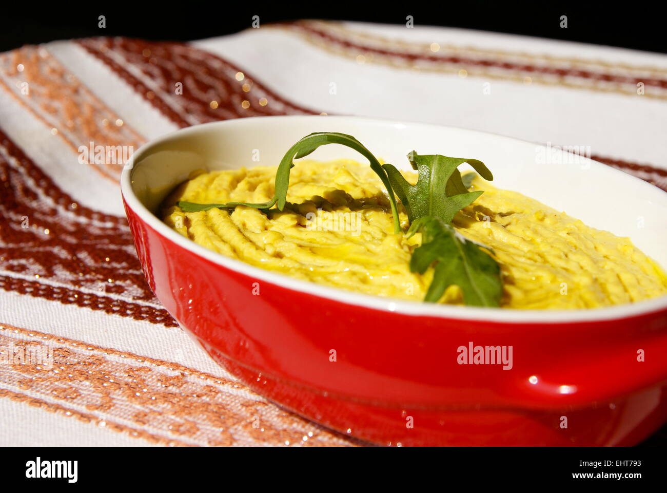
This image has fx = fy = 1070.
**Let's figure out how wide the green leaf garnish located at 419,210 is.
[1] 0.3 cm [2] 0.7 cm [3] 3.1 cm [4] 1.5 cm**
[3]

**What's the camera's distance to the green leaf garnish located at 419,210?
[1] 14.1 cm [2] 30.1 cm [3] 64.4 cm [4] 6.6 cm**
[2]

